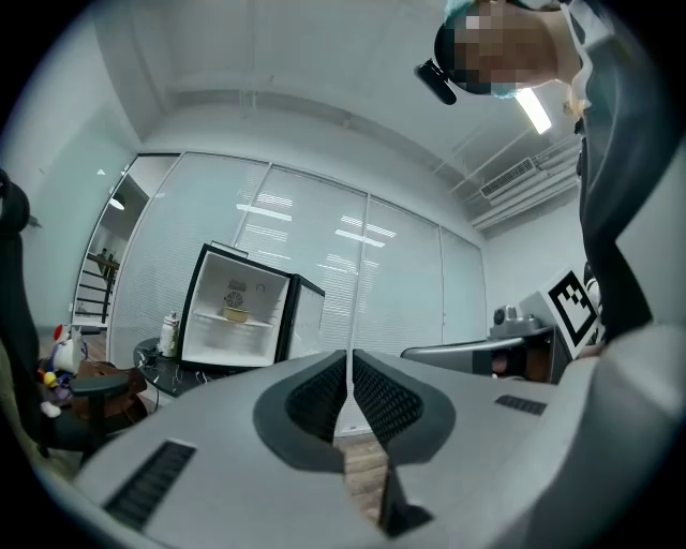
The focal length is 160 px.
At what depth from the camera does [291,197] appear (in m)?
1.386

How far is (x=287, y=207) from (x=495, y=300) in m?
3.379

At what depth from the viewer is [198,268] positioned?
47.5 cm

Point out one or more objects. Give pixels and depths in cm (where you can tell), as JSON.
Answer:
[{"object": "yellowish container", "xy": [234, 313], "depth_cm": 58.1}, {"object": "bottle", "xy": [169, 332]}]

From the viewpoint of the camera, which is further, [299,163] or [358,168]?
[358,168]

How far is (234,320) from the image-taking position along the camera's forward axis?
579mm

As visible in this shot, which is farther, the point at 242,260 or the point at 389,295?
the point at 389,295

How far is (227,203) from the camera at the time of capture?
1.175 m

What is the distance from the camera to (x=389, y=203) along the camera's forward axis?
5.756ft

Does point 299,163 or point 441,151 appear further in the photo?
point 441,151

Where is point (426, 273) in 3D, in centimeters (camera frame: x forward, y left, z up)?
(171.3, -90.4, -0.3)

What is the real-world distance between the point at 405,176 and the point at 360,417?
2.834 metres

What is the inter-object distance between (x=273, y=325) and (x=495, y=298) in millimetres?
3279

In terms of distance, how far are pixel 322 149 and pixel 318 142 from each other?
140 millimetres

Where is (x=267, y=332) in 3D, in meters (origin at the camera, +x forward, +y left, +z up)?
(0.740, 0.395, -0.299)

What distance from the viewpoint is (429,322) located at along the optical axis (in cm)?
159.2

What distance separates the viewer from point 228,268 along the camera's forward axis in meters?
0.644

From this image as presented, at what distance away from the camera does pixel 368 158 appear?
1.798 metres
